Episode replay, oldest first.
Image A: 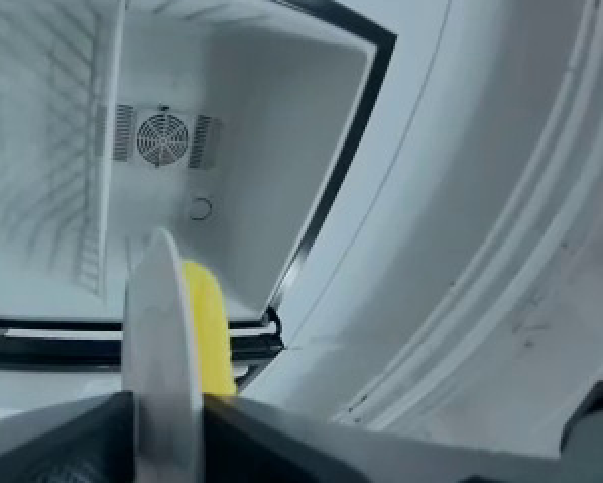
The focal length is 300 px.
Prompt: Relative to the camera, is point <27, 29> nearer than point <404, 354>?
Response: Yep.

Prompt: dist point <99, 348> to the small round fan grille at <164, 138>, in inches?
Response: Around 12.5 inches.

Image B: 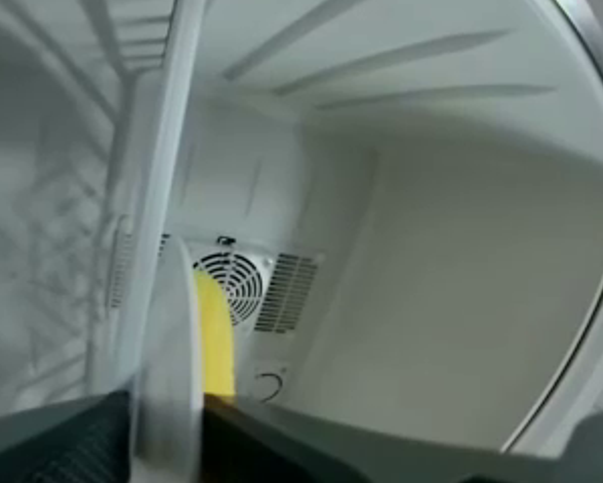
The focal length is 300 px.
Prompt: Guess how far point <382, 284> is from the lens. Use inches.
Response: Its depth is about 11.6 inches.

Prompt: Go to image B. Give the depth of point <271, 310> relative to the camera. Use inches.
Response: The camera is 12.2 inches from point <271, 310>.

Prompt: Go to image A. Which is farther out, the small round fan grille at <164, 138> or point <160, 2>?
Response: The small round fan grille at <164, 138>.

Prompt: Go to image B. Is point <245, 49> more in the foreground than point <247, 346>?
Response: Yep.

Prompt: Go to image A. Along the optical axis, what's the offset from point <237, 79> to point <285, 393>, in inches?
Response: Point <285, 393> is farther by 75.8 inches.

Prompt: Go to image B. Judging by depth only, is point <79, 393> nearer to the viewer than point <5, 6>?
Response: Nope.

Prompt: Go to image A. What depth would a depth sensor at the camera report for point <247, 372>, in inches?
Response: About 17.4 inches.

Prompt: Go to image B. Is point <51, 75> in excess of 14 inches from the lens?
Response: Nope.

